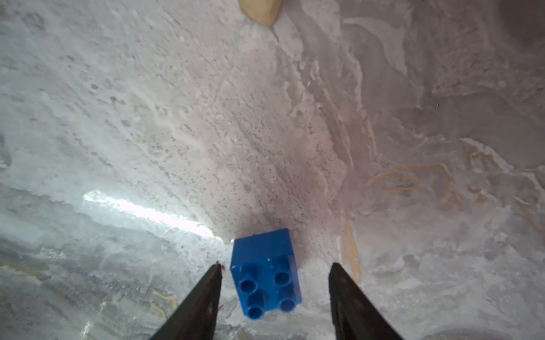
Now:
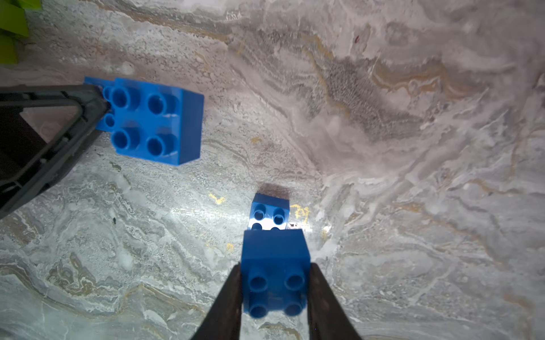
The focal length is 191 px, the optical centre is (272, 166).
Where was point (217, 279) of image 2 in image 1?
out of view
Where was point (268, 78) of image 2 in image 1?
[100, 322]
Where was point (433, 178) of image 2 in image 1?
out of view
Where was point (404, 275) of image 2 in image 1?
out of view
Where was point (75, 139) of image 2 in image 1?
moved
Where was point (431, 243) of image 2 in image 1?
out of view
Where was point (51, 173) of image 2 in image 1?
moved
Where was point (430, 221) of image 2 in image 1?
out of view
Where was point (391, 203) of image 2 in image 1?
out of view
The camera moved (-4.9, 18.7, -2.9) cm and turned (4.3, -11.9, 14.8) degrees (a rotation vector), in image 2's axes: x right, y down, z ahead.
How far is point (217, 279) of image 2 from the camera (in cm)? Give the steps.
In image 1: out of view, so can't triangulate
Estimated depth ≈ 19.6 cm
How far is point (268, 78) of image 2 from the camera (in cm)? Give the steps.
In image 1: (100, 322)
Lens distortion: small, but non-square pixels can throw off triangulation
Estimated depth ≈ 15.5 cm
